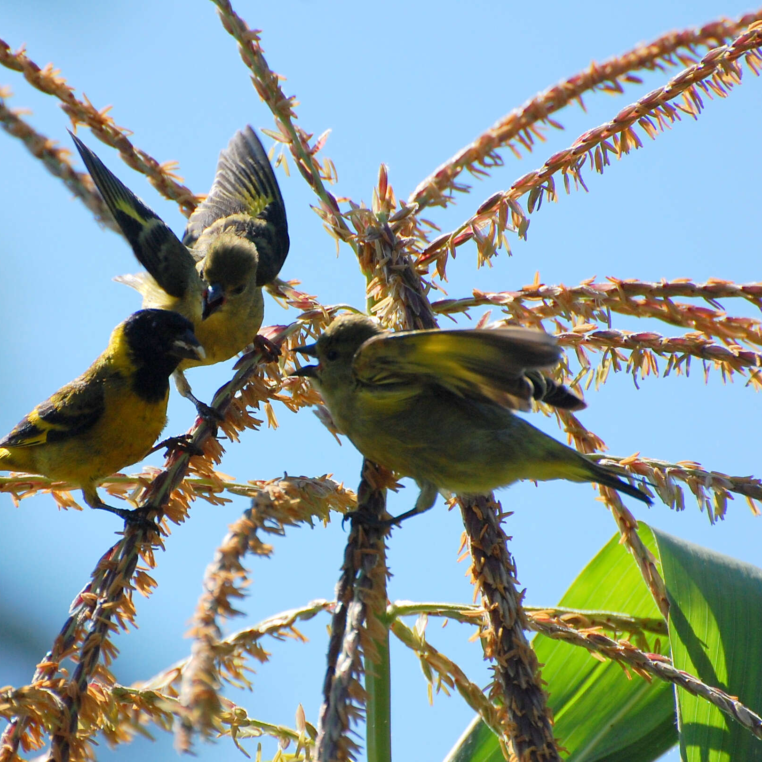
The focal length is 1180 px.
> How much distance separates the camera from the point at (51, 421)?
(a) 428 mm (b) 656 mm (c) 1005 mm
a
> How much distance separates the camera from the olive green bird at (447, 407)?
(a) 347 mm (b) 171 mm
a
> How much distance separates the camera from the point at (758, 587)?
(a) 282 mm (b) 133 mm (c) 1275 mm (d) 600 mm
a
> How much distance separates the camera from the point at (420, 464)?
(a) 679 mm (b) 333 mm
b
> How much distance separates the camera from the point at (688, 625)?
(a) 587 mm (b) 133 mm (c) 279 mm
c
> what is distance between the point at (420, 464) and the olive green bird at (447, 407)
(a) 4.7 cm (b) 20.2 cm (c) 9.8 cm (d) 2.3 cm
d
